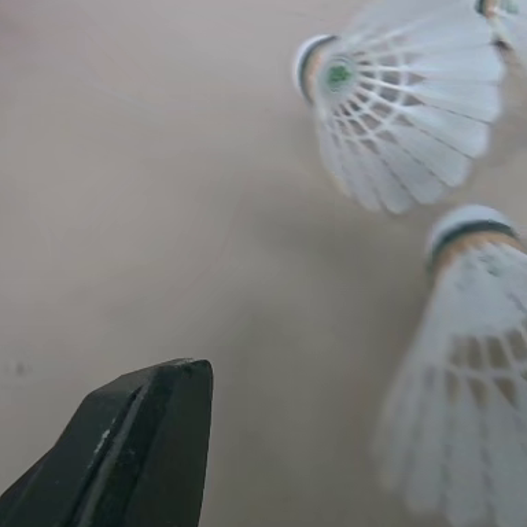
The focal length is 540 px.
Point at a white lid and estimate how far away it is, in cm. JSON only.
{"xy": [467, 214], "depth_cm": 14.6}
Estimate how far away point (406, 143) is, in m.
0.18
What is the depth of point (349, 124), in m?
0.18
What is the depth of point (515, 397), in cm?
11.9
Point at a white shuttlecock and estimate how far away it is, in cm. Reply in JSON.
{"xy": [479, 446], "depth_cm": 11.4}
